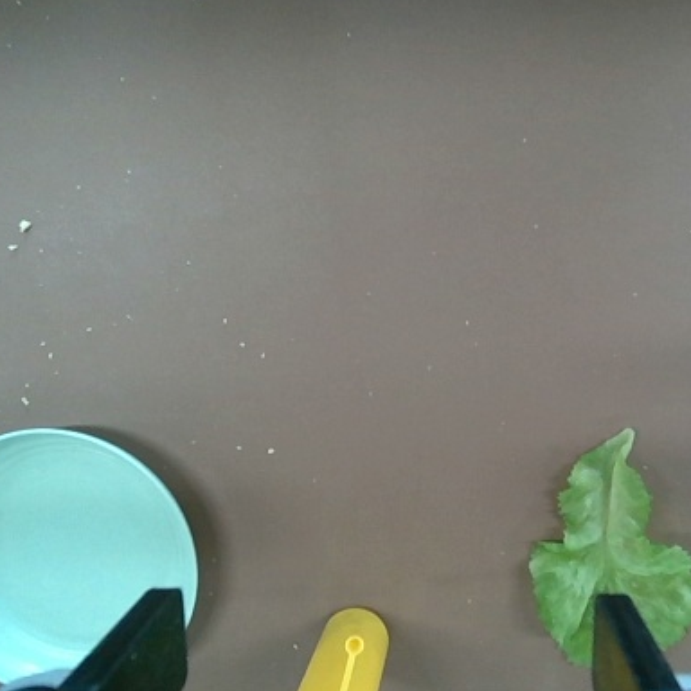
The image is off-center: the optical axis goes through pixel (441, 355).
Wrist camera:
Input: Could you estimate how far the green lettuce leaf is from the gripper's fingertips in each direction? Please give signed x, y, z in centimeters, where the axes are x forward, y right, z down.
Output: (31.4, 12.2, 7.7)
